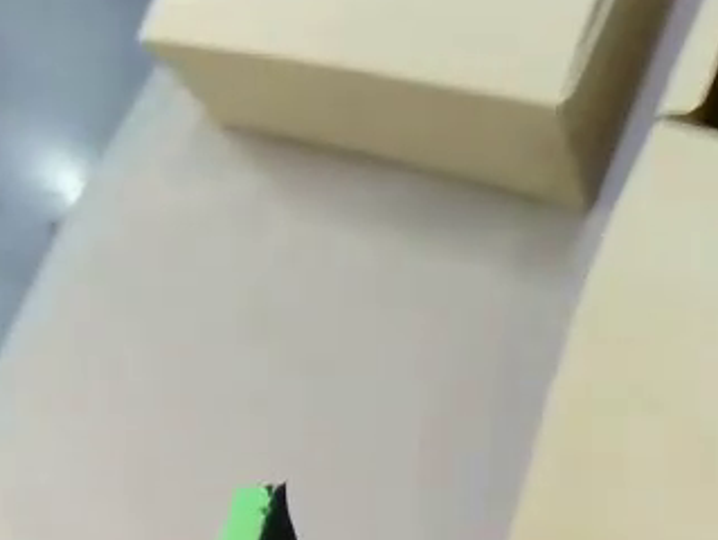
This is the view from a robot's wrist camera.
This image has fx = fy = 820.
From the viewpoint of this photo, point (476, 14) is 13.2 inches away.
Comparing how far point (284, 142) and point (518, 381) are from the camera, the farther is point (284, 142).
Measured from the camera, point (214, 55) is 15.7 inches away.
Measured from the camera, point (140, 266) is 18.5 inches away.
From point (667, 169) to point (518, 381) it is 4.8 inches.
The direct distance between point (52, 439) and point (284, 142) works out to 8.5 inches.
The actual distance between point (214, 55) and point (476, 14) is close to 5.4 inches.
The camera is separated from point (667, 169) by 10.8 inches.
